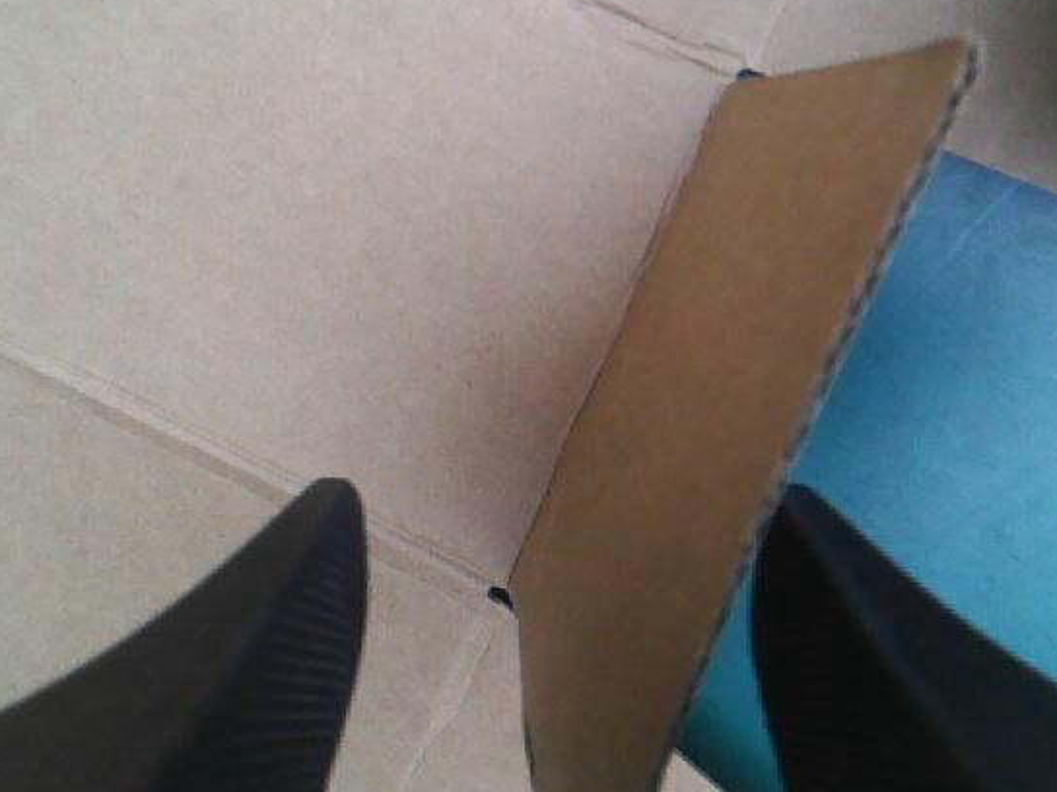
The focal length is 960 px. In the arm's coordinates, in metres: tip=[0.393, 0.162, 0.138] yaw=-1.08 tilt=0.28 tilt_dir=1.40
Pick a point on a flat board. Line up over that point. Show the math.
Flat board: pixel (222, 169)
Where the gripper would land: (608, 451)
Gap right in the picture ≈ -0.076 m
Gap up in the picture ≈ 0.043 m
Picture right, in the arm's axes = (cos(yaw), sin(yaw)) = (cos(-1.08), sin(-1.08)) = (0.471, -0.882)
Picture up, in the arm's axes = (-sin(yaw), cos(yaw)) = (0.882, 0.471)
Move = gap right × picture right + gap up × picture up = -0.076 × (0.471, -0.882) + 0.043 × (0.882, 0.471) = (0.002, 0.087) m
Goal = tip + move = (0.393, 0.162) + (0.002, 0.087) = (0.395, 0.249) m
Distance to move = √(0.002² + 0.087²) = 0.087 m
Lined up before moving (within 0.02 m)? 0.087 ≥ 0.02, so no
